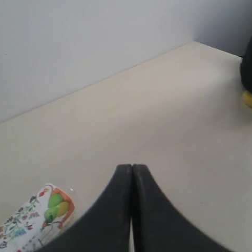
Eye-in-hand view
<question>Can you tell how far the point at x=142, y=208 is from the camera? No need to be exact.</question>
<answer>It's roughly 8 cm from the lens.</answer>
<question>Which one is more distant from the lens: the bottle at x=30, y=221 or the point at x=124, y=234?</question>
<answer>The bottle at x=30, y=221.</answer>
<question>which is nearer, the point at x=3, y=104 or the point at x=76, y=171</question>
<answer>The point at x=76, y=171 is closer to the camera.</answer>
<question>Please tell me the depth of the point at x=6, y=77 as seen from the camera. No need to be exact.</question>
<answer>Roughly 62 cm.</answer>
